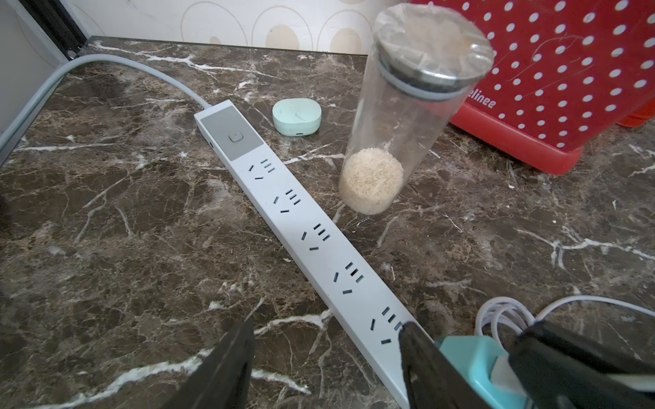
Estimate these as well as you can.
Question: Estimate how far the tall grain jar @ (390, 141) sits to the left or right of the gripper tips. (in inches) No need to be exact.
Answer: 2 in to the right, approximately.

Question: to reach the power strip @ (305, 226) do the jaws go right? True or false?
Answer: false

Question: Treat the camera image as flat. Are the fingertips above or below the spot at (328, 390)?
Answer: The fingertips appear above the spot at (328, 390) in the camera image.

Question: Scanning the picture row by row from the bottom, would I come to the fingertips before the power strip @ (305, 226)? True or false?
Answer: True.

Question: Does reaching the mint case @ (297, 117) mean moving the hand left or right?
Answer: The answer is left.

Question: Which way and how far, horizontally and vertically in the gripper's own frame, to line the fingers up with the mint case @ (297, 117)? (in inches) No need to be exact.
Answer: It's 1 in to the left and 2 in up in the gripper's frame.

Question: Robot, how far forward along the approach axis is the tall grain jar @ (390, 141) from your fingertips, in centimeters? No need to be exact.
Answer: Around 10 cm to go.

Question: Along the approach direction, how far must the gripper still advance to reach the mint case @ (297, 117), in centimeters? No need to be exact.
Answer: Close to 22 cm.

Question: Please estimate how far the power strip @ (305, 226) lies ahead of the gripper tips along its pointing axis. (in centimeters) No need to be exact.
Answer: 11 cm along the approach axis.

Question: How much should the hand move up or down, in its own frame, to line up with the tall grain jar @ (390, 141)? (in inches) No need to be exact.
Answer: Go 2 in up.

